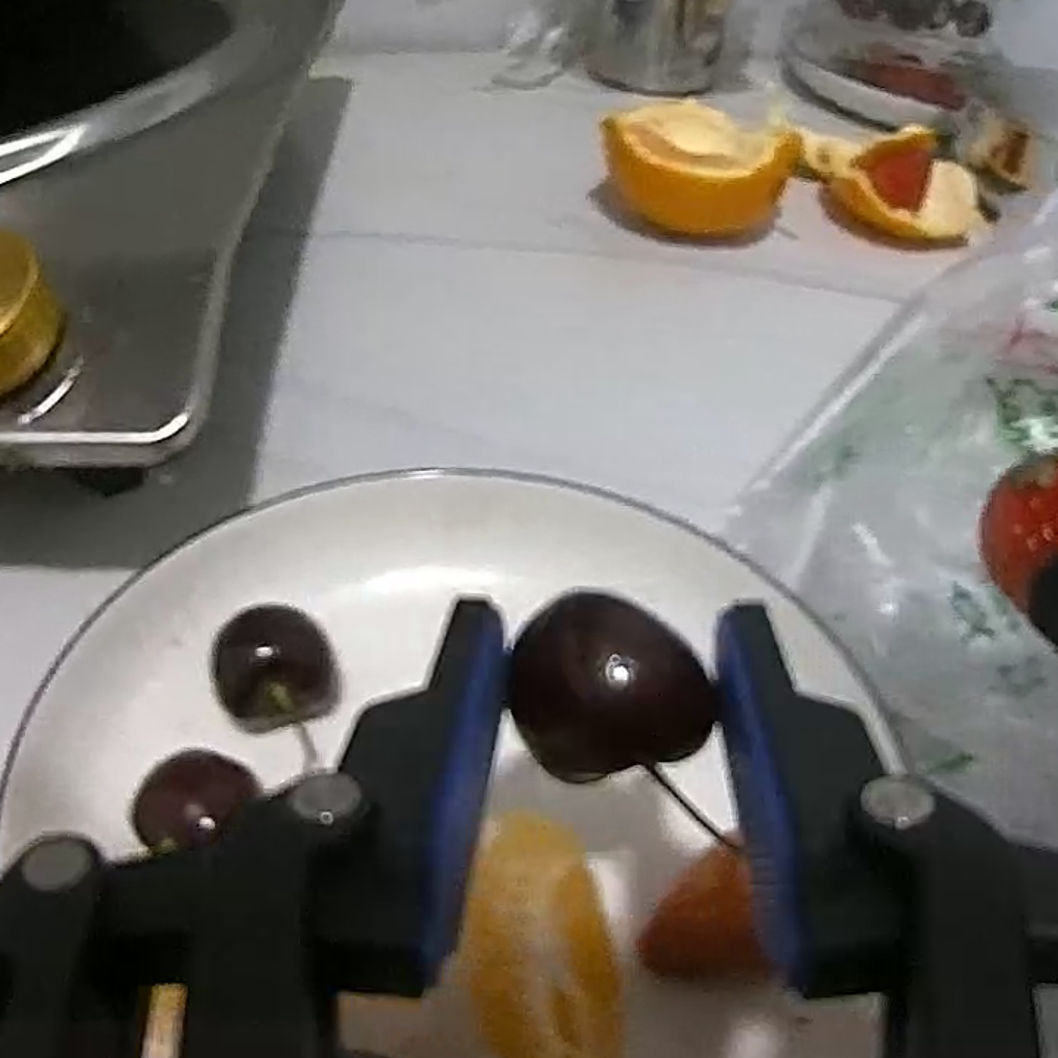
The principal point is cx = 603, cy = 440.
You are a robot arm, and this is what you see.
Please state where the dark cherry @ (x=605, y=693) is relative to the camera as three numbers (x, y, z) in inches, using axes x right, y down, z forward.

[0.0, 1.4, 4.3]

